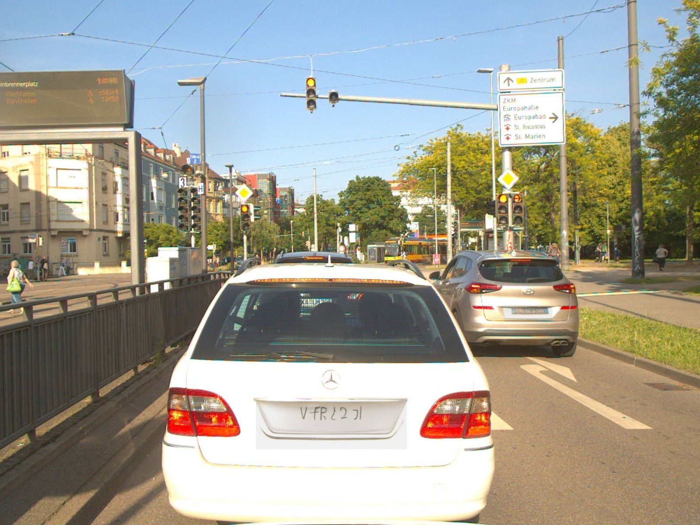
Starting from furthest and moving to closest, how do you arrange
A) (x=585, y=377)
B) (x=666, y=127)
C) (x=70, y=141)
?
(x=666, y=127), (x=585, y=377), (x=70, y=141)

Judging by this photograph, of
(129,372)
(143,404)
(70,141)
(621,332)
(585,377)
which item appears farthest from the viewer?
(621,332)

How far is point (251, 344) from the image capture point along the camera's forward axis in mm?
3458

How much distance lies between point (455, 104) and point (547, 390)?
12.3 metres

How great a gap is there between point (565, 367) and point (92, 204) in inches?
2836

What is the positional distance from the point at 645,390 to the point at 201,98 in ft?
30.8

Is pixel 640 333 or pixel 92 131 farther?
pixel 640 333

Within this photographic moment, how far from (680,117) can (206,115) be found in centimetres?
1869

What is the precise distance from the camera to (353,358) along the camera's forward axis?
3345mm

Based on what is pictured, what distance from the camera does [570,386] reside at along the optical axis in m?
8.69

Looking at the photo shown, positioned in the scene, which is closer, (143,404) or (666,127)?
(143,404)

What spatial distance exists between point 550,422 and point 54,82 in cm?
656

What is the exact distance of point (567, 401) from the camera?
778cm

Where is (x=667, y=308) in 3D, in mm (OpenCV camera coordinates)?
(7439, 1019, 16732)

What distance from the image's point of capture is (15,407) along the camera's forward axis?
4572 mm

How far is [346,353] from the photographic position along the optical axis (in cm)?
340

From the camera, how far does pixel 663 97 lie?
25188mm

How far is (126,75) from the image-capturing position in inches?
326

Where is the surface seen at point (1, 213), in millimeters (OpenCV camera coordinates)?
(-37485, -5036, 75097)

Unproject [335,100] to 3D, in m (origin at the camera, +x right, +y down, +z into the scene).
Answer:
(-0.39, -4.13, 18.90)

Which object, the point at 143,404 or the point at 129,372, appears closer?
the point at 143,404

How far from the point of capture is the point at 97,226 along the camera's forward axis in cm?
7572

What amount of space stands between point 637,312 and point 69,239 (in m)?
64.0
